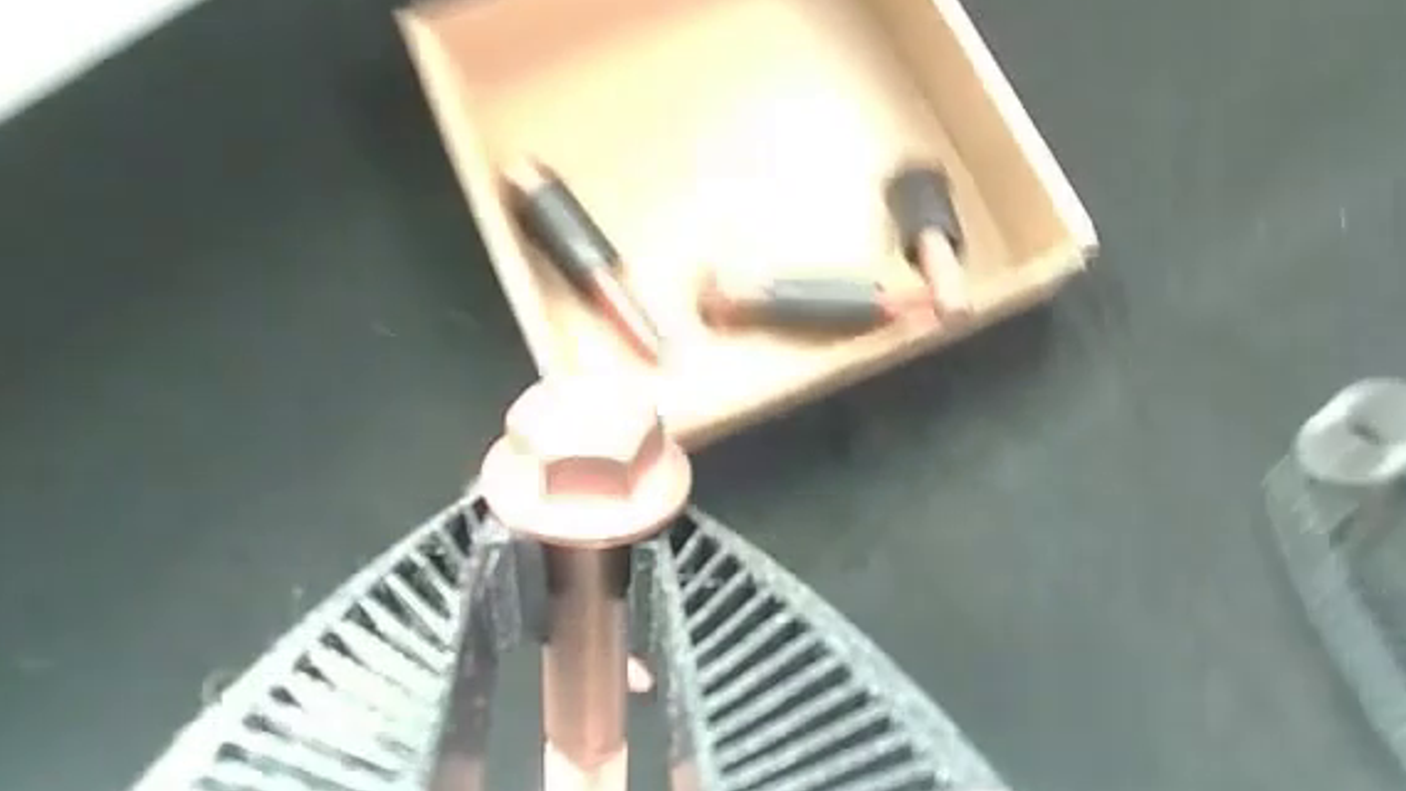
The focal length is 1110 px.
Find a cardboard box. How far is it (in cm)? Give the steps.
Pixel: (727, 65)
Endpoints: (490, 250), (987, 49)
Size in pixels = sqrt((987 - 490)^2 + (250 - 49)^2) = 536 px
Real size: about 16.4 cm
Distance from the camera = focal length * real size / size in pixels = 1110 * 16.4 / 536 = 34.0 cm
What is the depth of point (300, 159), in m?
0.38
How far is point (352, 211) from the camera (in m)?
0.37
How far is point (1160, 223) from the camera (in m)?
0.35
